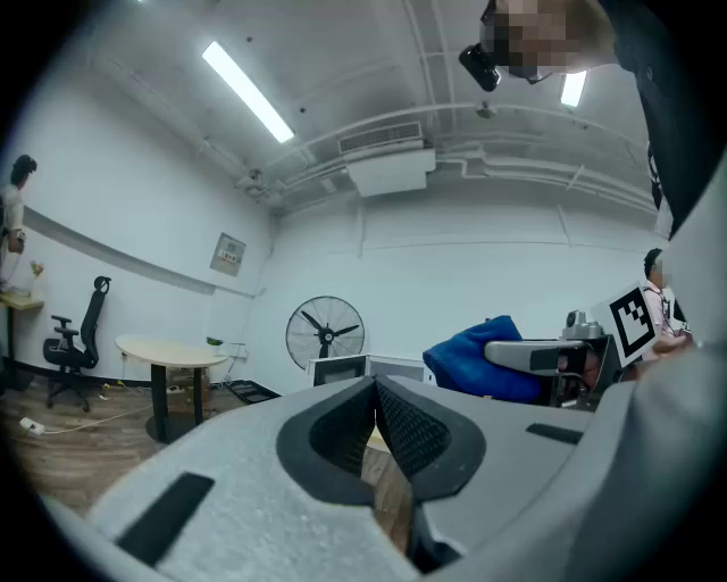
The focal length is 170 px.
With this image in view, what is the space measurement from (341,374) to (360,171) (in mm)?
2018

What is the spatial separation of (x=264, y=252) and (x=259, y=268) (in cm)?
30.1

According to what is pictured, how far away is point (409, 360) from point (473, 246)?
5.084 feet

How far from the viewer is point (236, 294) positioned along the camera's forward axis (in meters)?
2.32

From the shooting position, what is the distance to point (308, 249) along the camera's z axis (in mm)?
2497

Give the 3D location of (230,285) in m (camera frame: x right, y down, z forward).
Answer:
(-2.077, -0.063, 2.193)

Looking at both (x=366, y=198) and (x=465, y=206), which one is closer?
(x=465, y=206)

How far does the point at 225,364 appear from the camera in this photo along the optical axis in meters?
2.04

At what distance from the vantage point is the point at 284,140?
4.255ft

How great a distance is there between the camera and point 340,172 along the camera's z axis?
2.02m

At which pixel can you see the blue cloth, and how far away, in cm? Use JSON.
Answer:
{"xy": [464, 358], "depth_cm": 16.3}

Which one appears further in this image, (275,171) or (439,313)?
(275,171)

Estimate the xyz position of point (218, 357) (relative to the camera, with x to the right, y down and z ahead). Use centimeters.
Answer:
(-126.6, 57.6, 113.6)

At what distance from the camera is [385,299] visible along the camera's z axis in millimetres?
1879

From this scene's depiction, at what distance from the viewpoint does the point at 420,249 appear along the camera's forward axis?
1.88m

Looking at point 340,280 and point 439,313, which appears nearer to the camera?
point 439,313

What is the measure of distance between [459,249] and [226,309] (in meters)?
3.24

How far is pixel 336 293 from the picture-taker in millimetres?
2118
